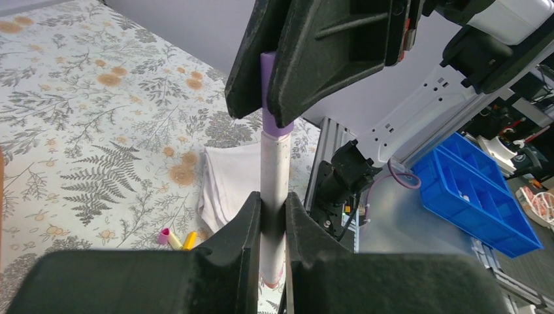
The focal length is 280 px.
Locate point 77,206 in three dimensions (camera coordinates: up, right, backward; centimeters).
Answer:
(-6.5, -27.9, -38.7)

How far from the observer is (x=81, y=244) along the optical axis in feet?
1.180

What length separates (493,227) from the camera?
2.461 feet

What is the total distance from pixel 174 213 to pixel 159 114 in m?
0.229

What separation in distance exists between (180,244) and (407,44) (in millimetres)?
385

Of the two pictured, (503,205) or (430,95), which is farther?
(503,205)

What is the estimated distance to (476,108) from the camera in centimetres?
71.6

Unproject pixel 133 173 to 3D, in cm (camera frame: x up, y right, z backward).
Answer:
(-2.4, -23.6, -45.7)

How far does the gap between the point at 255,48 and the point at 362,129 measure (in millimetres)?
811

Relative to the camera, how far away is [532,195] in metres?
3.391

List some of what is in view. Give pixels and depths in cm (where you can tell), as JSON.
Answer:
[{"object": "purple pen cap", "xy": [267, 123], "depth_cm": 10.9}, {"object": "blue bin", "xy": [477, 197]}]

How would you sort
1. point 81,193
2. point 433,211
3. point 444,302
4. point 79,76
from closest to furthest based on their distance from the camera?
point 444,302 → point 81,193 → point 79,76 → point 433,211

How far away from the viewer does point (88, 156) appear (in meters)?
0.442

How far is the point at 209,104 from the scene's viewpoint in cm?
65.7

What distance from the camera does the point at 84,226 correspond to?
37.5 centimetres

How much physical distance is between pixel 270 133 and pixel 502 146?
1474 millimetres

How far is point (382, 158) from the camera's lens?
0.497 m

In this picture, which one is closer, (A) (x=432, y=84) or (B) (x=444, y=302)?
(B) (x=444, y=302)
